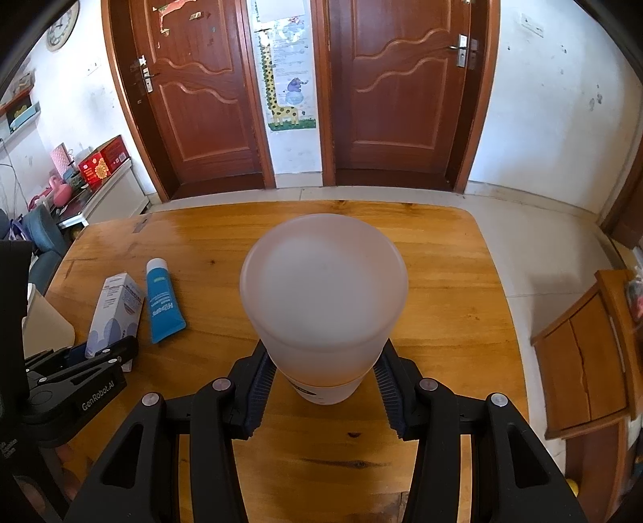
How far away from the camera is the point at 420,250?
21.5 cm

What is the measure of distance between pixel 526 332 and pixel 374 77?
1473 mm

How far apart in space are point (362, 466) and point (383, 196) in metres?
1.385

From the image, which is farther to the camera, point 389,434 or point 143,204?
point 143,204

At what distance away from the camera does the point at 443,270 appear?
0.200 m

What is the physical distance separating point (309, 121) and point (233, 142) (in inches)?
22.95

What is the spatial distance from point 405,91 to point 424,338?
4.741 feet

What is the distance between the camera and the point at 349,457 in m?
0.122

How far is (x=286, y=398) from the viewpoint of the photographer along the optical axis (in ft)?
0.484

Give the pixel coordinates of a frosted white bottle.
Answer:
(323, 297)

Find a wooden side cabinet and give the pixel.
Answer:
(591, 345)

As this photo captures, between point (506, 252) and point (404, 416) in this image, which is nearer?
point (404, 416)

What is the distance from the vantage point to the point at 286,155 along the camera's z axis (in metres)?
1.263

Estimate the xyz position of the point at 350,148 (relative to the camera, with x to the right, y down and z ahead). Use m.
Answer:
(0.153, -0.782, 1.388)

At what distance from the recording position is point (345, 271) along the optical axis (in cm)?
6.4

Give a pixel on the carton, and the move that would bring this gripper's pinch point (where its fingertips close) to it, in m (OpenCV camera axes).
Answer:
(114, 309), offset (-0.174, -0.008, 0.017)

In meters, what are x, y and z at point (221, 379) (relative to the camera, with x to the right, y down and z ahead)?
(-0.037, 0.037, 0.076)

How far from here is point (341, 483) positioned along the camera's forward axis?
0.111m

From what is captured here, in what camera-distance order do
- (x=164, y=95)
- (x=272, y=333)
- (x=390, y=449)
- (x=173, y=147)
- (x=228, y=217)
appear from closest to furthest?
1. (x=272, y=333)
2. (x=390, y=449)
3. (x=228, y=217)
4. (x=164, y=95)
5. (x=173, y=147)

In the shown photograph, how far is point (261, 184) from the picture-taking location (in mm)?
1476
